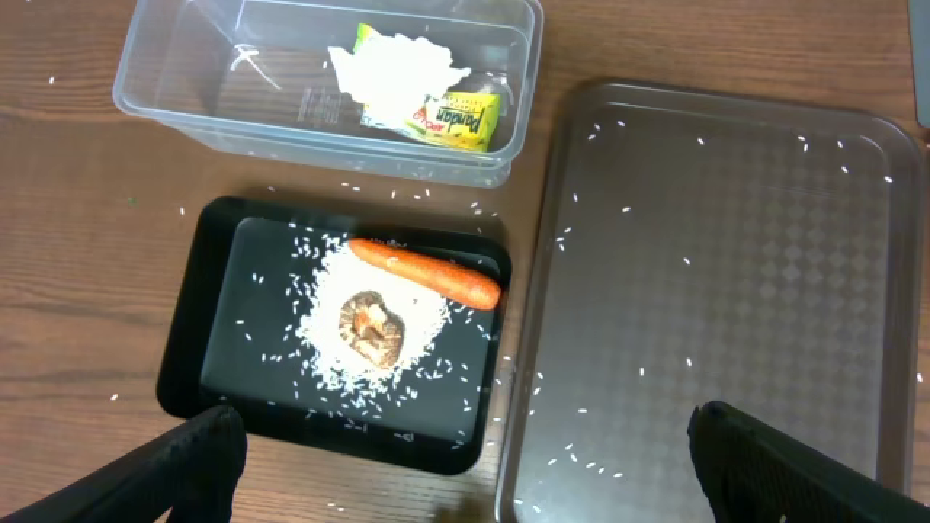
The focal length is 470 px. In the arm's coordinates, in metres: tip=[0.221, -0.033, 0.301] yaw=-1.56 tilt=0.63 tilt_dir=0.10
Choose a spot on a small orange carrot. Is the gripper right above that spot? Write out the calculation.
Small orange carrot: pixel (454, 281)
Spot straight below the gripper: (489, 362)
Offset right in the image ≈ -0.029 m
Offset up in the image ≈ 0.066 m
Image right, in the arm's axes = (cos(yaw), sin(yaw)) = (cos(-1.56), sin(-1.56)) = (0.011, -1.000)
Image up, in the arm's axes = (-sin(yaw), cos(yaw)) = (1.000, 0.011)
Move = offset right × image right + offset up × image up = -0.029 × (0.011, -1.000) + 0.066 × (1.000, 0.011) = (0.066, 0.030) m
Target = tip + move = (0.221, -0.033) + (0.066, 0.030) = (0.287, -0.003) m
Length of the move = √(0.066² + 0.030²) = 0.072 m
Lined up (within 0.02 m)? 0.072 ≥ 0.02, so no
